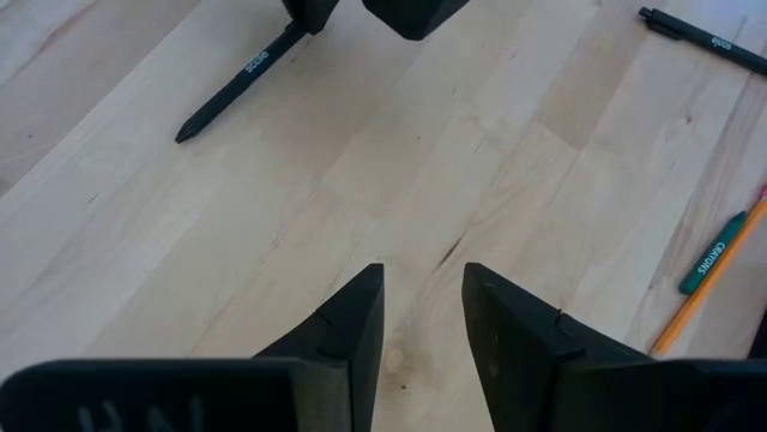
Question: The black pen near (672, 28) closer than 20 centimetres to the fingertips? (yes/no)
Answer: No.

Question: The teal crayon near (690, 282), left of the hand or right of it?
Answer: right

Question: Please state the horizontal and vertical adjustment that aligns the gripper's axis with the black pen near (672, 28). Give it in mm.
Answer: right 230 / up 97

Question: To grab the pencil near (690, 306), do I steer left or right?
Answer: right

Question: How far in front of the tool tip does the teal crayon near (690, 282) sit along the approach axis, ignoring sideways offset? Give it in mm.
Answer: 157

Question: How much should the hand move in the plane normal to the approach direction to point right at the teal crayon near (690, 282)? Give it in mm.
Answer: right 216 / down 86

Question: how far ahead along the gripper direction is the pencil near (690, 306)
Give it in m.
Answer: 0.149

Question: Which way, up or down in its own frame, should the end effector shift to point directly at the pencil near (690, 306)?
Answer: down

